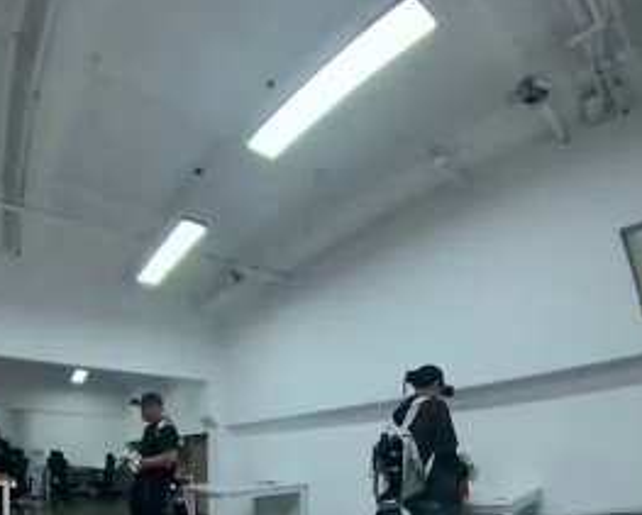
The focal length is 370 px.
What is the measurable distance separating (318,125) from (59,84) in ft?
6.007

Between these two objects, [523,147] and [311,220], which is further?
[311,220]

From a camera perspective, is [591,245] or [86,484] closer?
[591,245]

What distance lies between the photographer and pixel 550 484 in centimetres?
173.9

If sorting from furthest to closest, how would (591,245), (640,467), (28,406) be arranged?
(28,406), (591,245), (640,467)

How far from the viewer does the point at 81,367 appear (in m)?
3.742

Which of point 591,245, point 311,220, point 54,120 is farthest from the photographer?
point 311,220

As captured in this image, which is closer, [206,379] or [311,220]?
[311,220]

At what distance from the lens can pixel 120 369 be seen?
3981 millimetres

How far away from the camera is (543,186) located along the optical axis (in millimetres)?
2396

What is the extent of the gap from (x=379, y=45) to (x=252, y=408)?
3.779 metres

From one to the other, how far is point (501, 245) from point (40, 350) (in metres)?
4.602

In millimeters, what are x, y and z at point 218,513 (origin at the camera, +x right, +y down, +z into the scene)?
(-1366, 3192, 3846)

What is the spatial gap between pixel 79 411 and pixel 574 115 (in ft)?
22.772

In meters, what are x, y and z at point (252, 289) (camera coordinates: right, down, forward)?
(-0.859, 0.379, 4.660)

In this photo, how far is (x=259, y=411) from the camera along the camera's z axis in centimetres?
394.5

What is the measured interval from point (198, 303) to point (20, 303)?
218.6 centimetres

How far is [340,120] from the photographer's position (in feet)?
9.044

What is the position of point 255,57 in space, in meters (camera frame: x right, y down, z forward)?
(-0.407, -1.292, 2.371)

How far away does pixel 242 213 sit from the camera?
11.884 ft

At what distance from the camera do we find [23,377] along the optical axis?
4.516m

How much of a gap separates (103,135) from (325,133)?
5.580 ft

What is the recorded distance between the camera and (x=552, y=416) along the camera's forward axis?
190.7cm
